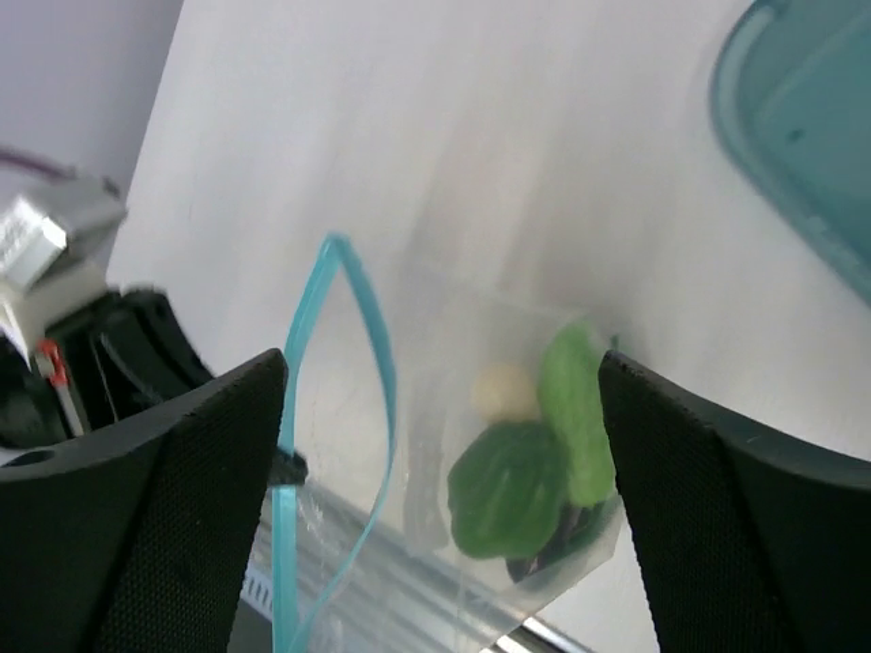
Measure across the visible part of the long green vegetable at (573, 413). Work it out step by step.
True size ≈ 12.8 cm
Edge pixels: (565, 326), (583, 506)
Size in pixels = √((583 - 565)² + (506 - 326)²) = 181 px
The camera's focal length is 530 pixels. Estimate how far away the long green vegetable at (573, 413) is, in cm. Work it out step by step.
Distance = focal length × true size / size in pixels = 530 × 12.8 / 181 = 37.5 cm
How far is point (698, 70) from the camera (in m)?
0.404
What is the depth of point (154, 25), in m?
0.712
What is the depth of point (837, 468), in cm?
7.2
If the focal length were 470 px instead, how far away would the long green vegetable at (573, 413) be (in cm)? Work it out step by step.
Distance = focal length × true size / size in pixels = 470 × 12.8 / 181 = 33.2 cm
